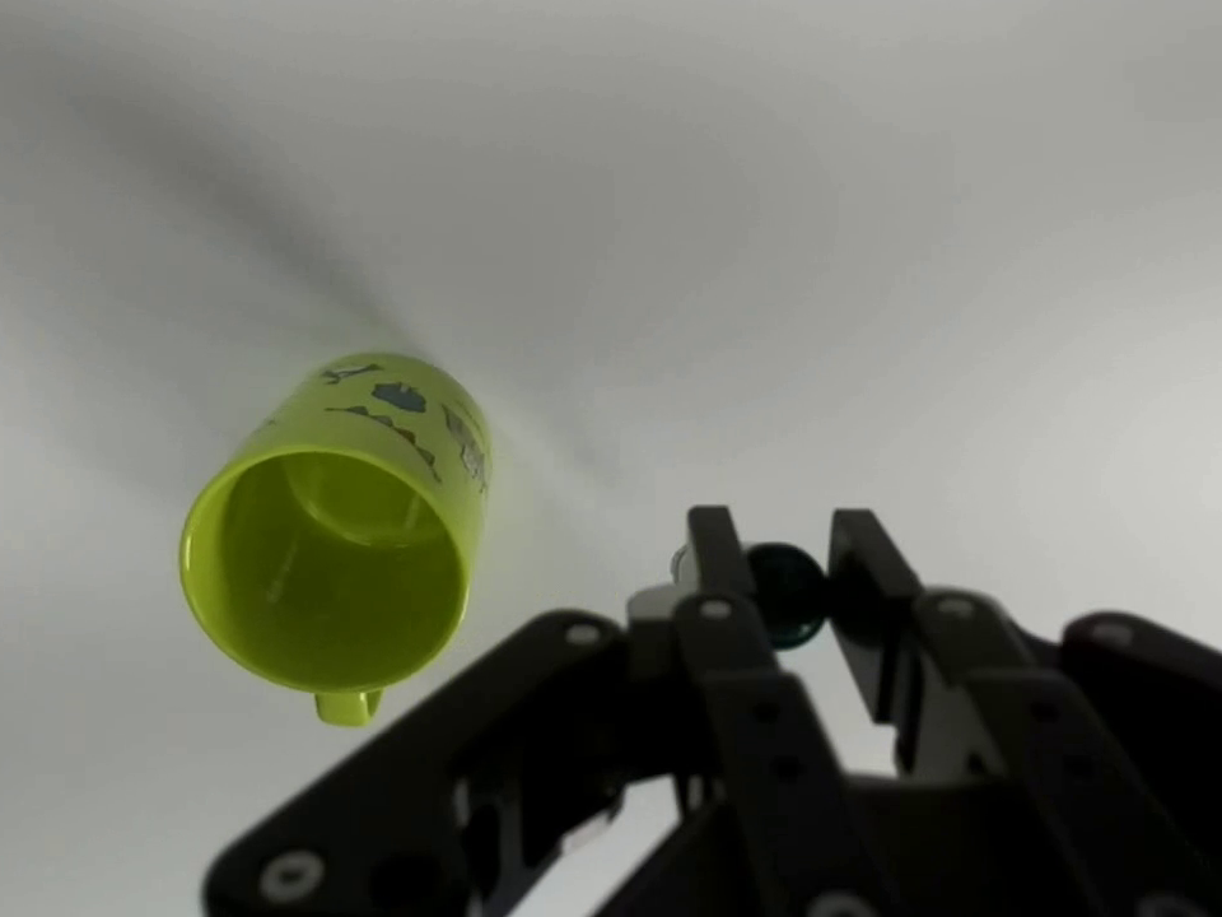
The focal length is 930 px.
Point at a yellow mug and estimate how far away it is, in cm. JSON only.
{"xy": [329, 543], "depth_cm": 35.8}
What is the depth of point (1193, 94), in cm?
32.4
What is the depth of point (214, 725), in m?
0.414
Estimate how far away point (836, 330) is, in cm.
35.2
